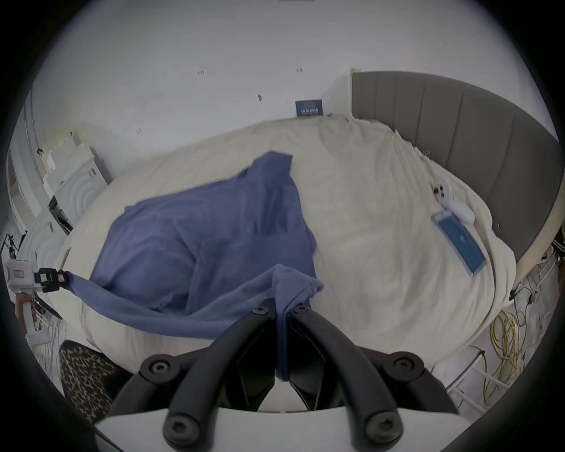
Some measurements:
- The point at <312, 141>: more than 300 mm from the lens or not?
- yes
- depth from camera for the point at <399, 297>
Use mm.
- around 180 mm
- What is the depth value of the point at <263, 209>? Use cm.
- around 30.8 cm
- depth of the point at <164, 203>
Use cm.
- around 39.8 cm
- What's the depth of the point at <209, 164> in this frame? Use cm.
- around 54.6 cm
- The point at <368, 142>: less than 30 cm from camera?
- no
